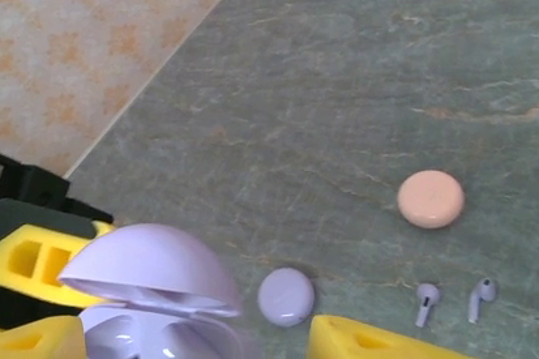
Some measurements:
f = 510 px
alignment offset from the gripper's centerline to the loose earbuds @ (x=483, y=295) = Right: 206 mm and down: 182 mm
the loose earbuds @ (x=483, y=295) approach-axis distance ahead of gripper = 210 mm
